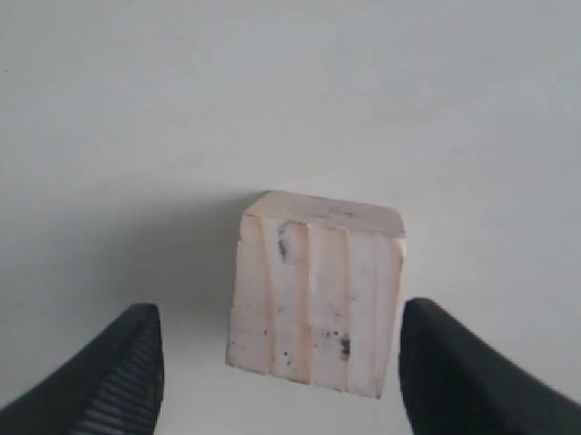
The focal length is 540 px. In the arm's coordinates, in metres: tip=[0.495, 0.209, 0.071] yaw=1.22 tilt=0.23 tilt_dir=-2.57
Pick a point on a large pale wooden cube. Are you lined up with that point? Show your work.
Large pale wooden cube: pixel (318, 258)
Where the gripper would land: (302, 275)
Gap right in the image: about 0.003 m
Gap up in the image: about 0.005 m
Image right, in the arm's axes = (cos(yaw), sin(yaw)) = (cos(1.22), sin(1.22)) = (0.344, 0.939)
Image up, in the arm's axes = (-sin(yaw), cos(yaw)) = (-0.939, 0.344)
Move = gap right * image right + gap up * image up = 0.003 * (0.344, 0.939) + 0.005 * (-0.939, 0.344) = (-0.004, 0.005) m
Target = tip + move = (0.495, 0.209) + (-0.004, 0.005) = (0.491, 0.214) m
Distance to move = sqrt((-0.004)^2 + 0.005^2) = 0.006 m
Lined up (within 0.02 m)? 0.006 < 0.02, so yes
